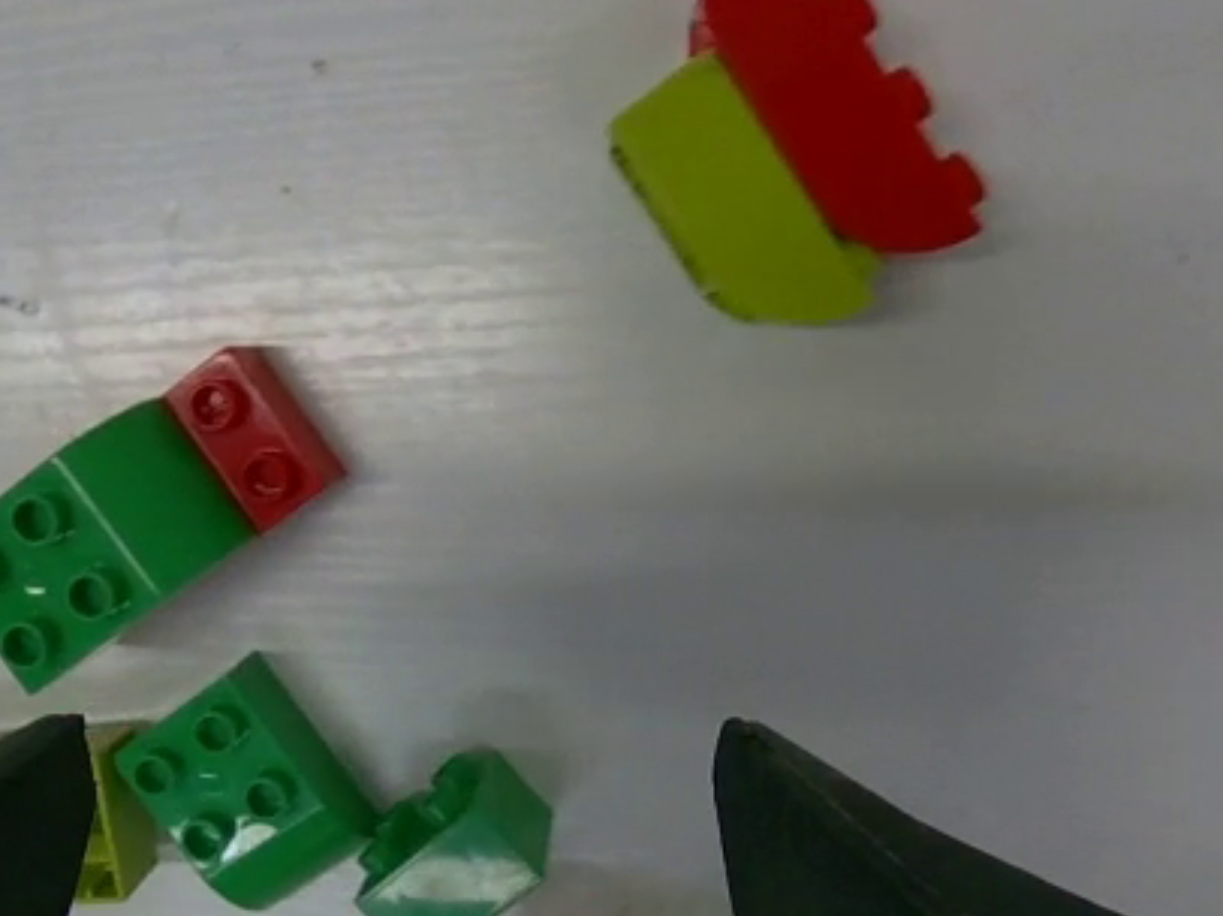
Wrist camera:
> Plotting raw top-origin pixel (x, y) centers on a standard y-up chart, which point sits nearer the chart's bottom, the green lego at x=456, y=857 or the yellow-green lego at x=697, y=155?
The yellow-green lego.
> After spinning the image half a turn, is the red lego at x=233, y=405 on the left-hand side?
No.
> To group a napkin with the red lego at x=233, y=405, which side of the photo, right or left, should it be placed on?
Left.
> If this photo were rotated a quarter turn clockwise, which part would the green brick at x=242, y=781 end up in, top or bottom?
Top.
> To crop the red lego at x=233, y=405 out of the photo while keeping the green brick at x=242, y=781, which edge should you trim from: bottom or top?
Top.
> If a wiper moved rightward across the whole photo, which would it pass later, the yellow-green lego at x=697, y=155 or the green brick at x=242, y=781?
The yellow-green lego.
